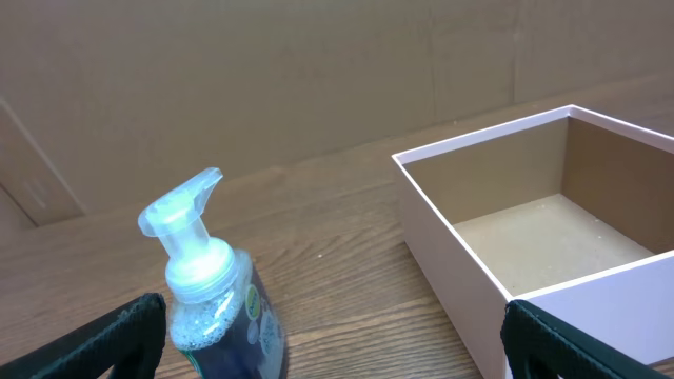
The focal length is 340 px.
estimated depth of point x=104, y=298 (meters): 0.40
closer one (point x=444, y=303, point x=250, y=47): point x=444, y=303
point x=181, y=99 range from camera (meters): 0.55
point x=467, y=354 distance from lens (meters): 0.25
